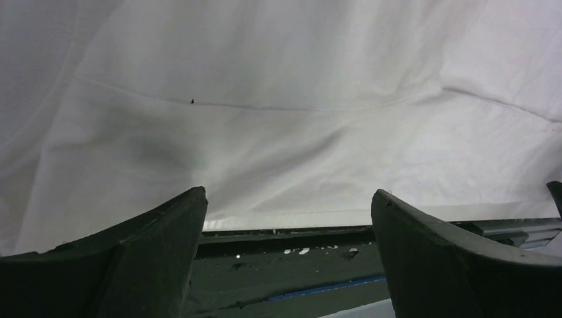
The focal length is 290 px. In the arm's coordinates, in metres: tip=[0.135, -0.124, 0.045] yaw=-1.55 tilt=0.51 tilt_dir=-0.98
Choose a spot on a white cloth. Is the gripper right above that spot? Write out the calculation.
White cloth: pixel (362, 96)
Going straight down, the gripper lands at: (262, 162)
Gap right in the picture ≈ 0.068 m
Gap up in the picture ≈ 0.032 m
Picture right, in the arm's axes = (cos(yaw), sin(yaw)) = (cos(-1.55), sin(-1.55)) = (0.021, -1.000)
Picture up, in the arm's axes = (-sin(yaw), cos(yaw)) = (1.000, 0.021)
Move = gap right × picture right + gap up × picture up = 0.068 × (0.021, -1.000) + 0.032 × (1.000, 0.021) = (0.033, -0.067) m
New position = tip + move = (0.135, -0.124) + (0.033, -0.067) = (0.168, -0.191) m
Distance to move = √(0.033² + (-0.067)²) = 0.075 m
Lined up (within 0.02 m)? 0.075 ≥ 0.02, so no
